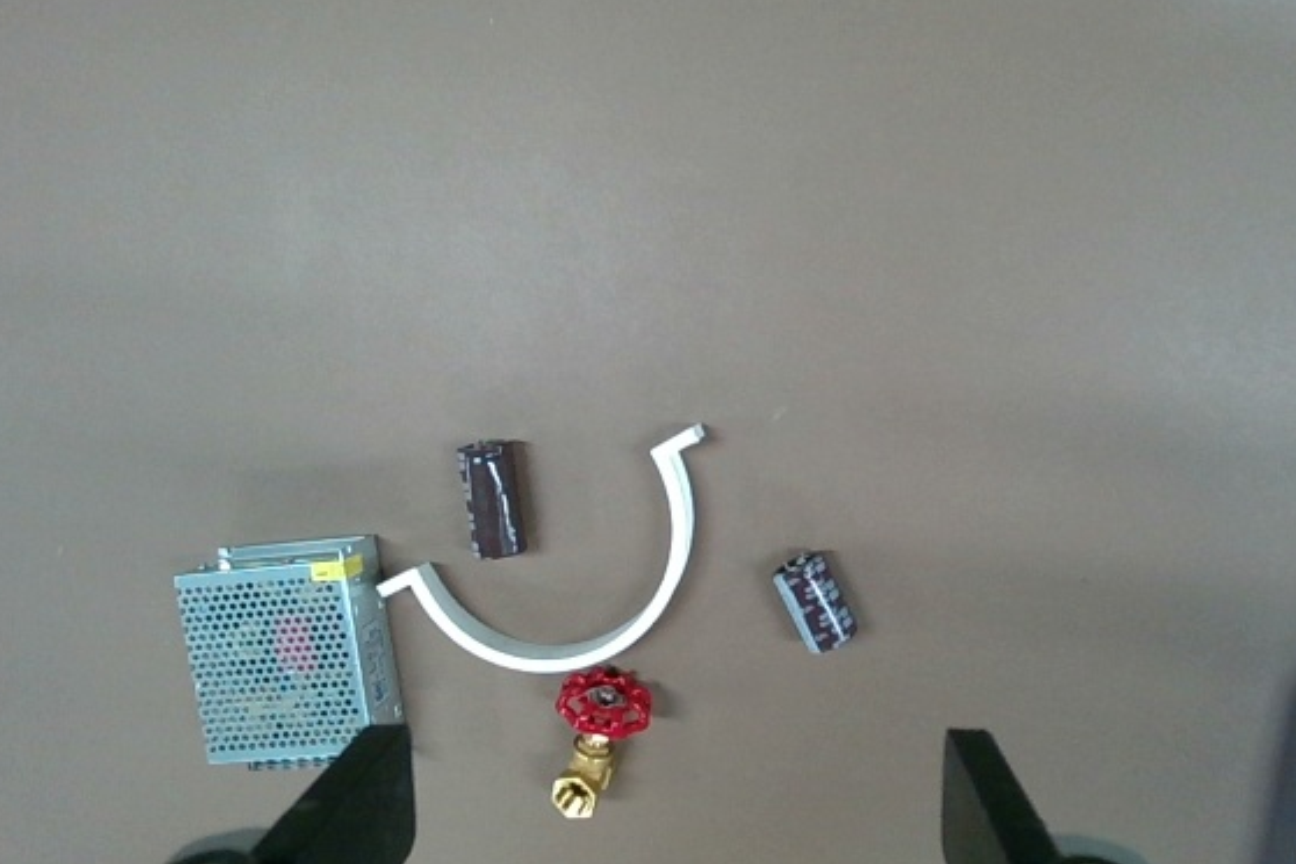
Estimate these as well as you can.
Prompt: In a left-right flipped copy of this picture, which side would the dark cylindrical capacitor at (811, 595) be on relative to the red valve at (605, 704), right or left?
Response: left

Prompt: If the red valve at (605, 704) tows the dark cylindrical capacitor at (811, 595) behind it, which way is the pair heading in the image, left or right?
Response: left

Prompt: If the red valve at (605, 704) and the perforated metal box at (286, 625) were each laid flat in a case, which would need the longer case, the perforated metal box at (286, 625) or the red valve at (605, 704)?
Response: the perforated metal box

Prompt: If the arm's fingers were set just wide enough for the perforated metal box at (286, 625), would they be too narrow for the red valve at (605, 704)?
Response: no

